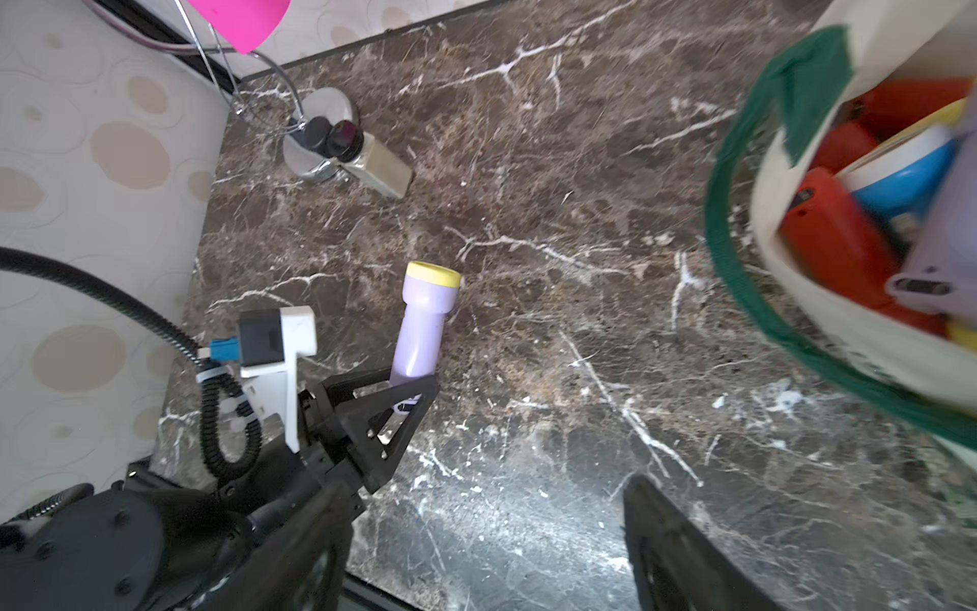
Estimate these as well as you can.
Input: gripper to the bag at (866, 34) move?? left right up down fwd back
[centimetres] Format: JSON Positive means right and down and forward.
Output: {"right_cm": 15.9, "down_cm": -11.8, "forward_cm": 11.5}
